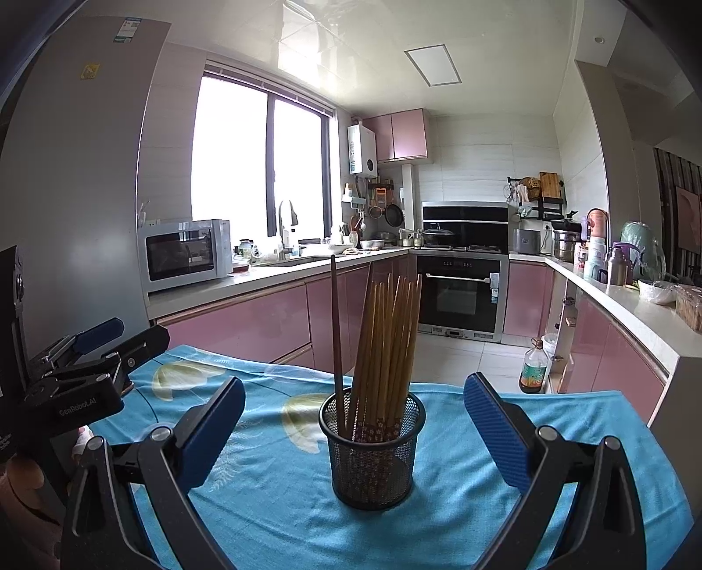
<question>Checking: how far is the blue floral cloth at x=272, y=495 from my camera right now? Measure in cm. Tell me briefly.</question>
<answer>Approximately 22 centimeters.</answer>
<question>Find the real distance, not the image one, between the spot at x=125, y=330 and the spot at x=349, y=360. Measure in cm. Answer in a sentence.</question>
<answer>My estimate is 138 centimeters.</answer>
<question>Can you tell how far the spot at x=125, y=330 is from the camera? Measure in cm. Answer in a sentence.</question>
<answer>That's 51 centimeters.</answer>
<question>Which is closer: the spot at x=349, y=360, the spot at x=442, y=108? Tell me briefly.</question>
<answer>Going with the spot at x=349, y=360.</answer>
